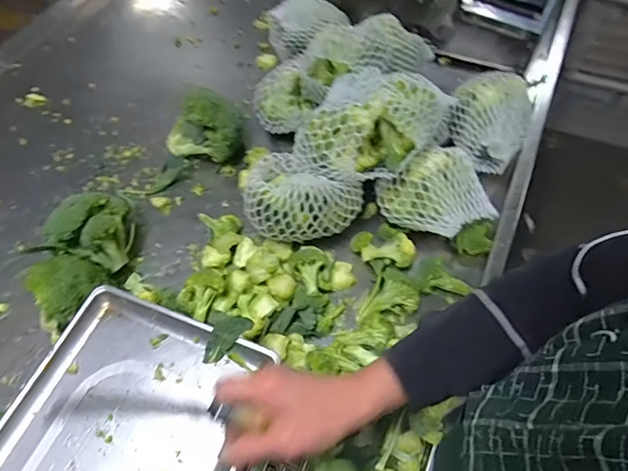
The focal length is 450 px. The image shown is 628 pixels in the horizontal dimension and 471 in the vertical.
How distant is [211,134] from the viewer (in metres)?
0.729

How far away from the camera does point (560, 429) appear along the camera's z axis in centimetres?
24.7

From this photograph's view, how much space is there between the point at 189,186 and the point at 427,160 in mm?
388

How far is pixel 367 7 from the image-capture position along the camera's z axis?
96.8 centimetres

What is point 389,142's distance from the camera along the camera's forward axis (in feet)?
2.065

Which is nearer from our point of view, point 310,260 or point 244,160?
point 310,260

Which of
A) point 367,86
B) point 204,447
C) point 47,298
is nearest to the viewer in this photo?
point 204,447

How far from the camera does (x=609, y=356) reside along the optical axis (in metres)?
0.253

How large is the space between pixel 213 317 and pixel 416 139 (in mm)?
355

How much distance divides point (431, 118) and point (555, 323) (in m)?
0.333

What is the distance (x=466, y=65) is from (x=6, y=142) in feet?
2.912

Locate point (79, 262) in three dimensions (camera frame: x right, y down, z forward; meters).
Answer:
(-0.305, 0.035, 0.568)

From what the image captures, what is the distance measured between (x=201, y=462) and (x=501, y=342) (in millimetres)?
293

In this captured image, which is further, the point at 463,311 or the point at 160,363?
the point at 160,363

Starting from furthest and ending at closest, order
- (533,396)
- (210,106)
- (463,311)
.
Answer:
(210,106) > (463,311) > (533,396)

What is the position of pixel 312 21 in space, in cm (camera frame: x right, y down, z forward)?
(-0.4, -38.8, 81.8)

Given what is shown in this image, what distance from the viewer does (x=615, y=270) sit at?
13.23 inches

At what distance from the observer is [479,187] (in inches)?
25.07

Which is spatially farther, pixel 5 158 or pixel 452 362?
pixel 5 158

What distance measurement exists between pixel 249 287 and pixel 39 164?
46.7cm

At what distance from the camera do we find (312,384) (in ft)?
1.202

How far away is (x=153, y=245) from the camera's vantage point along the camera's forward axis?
69.2 cm

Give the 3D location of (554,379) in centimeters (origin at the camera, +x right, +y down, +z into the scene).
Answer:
(14.4, 8.7, 28.1)
